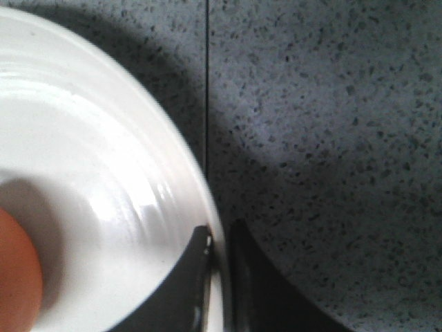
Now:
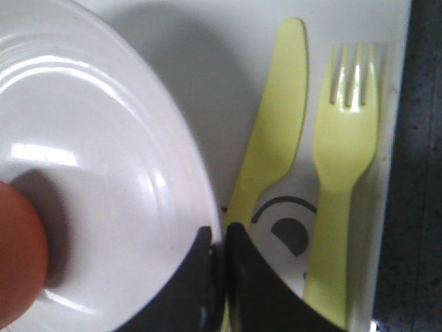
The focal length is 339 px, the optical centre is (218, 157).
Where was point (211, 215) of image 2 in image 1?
moved
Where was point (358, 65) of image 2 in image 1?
out of view
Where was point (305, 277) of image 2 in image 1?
out of view
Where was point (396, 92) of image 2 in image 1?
out of view
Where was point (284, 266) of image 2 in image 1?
out of view
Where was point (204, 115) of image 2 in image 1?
out of view
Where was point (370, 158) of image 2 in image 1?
out of view
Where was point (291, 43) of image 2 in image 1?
out of view
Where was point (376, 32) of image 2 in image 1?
out of view
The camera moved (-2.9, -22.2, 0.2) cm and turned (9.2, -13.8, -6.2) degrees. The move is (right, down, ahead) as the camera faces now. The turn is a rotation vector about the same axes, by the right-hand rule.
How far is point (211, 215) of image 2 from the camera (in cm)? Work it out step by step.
Match in image 1: it moved, so can't triangulate
Depth by eye ≈ 11.3 cm
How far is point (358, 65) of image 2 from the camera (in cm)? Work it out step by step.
Match in image 1: out of view, so can't triangulate
Depth by eye ≈ 14.2 cm
